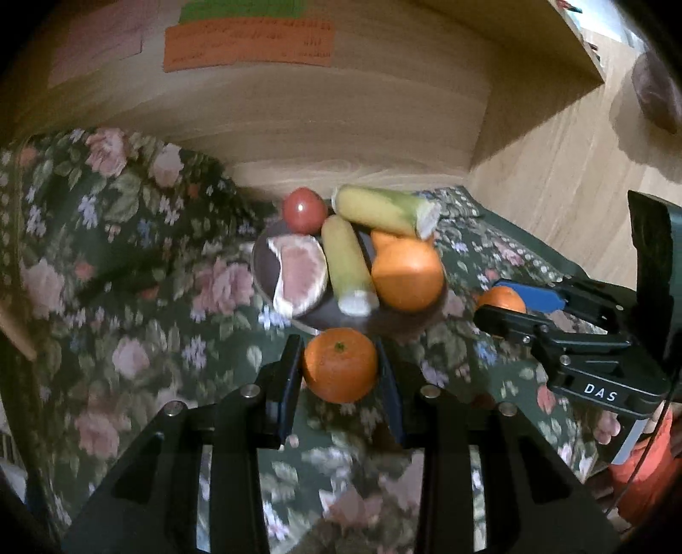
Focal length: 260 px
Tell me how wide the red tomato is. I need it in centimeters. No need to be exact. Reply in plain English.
It's about 5 cm across.

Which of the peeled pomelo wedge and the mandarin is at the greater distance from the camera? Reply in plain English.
The peeled pomelo wedge is the more distant one.

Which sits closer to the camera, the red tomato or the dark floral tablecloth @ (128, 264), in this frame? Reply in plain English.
The dark floral tablecloth is closer.

